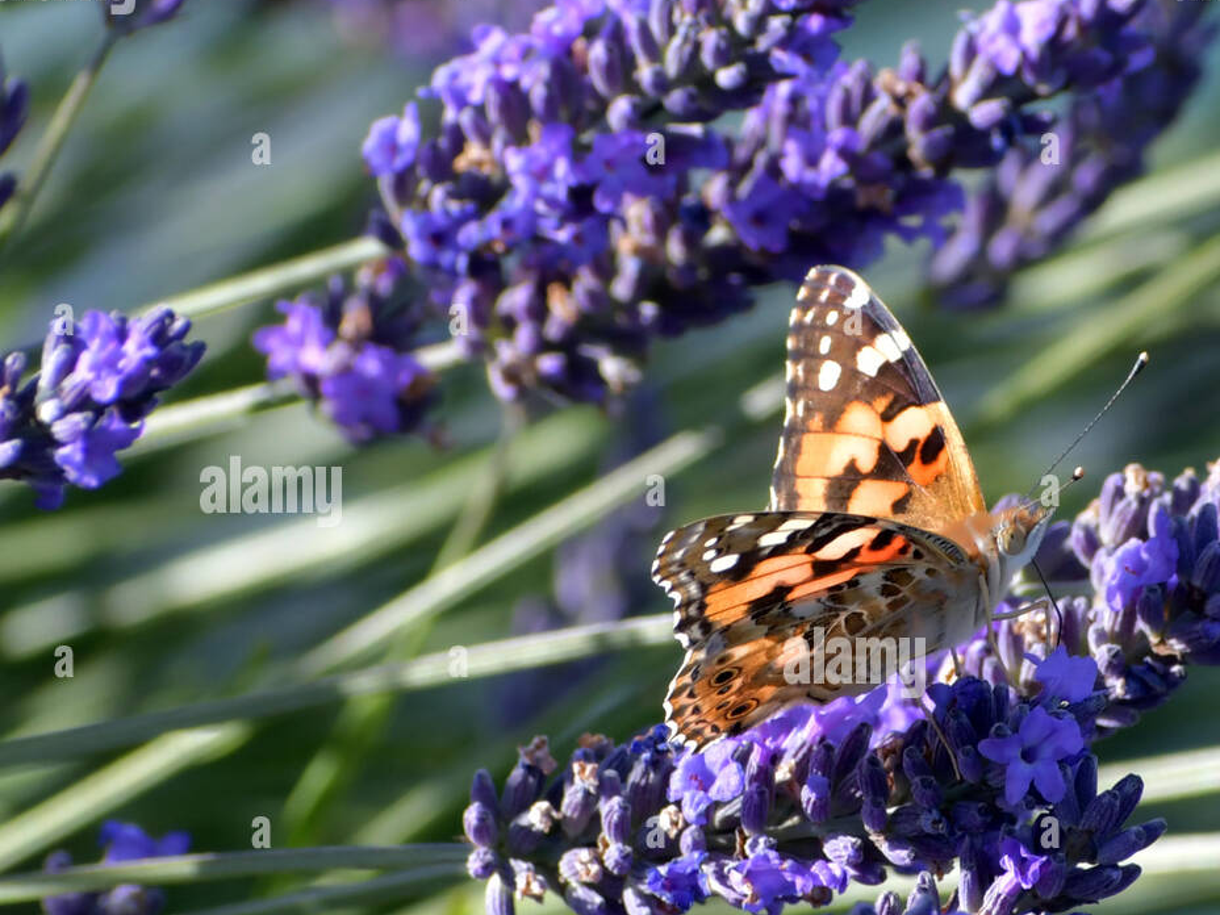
Operator: Tell me if the spot at (731, 759) is farther away than the spot at (823, 238). Write 1 for yes and 0 for no.
Robot: 0
Operator: Which one is farther, camera-wise: the spot at (1073, 842) or the spot at (864, 137)? Answer in a sentence.
Robot: Out of the spot at (1073, 842) and the spot at (864, 137), the one further from the camera is the spot at (864, 137).
Operator: Distance of the painted lady butterfly at (839, 531) from the lens? Answer in a sentence.
Robot: Measured from the camera, the painted lady butterfly at (839, 531) is 0.221 metres away.
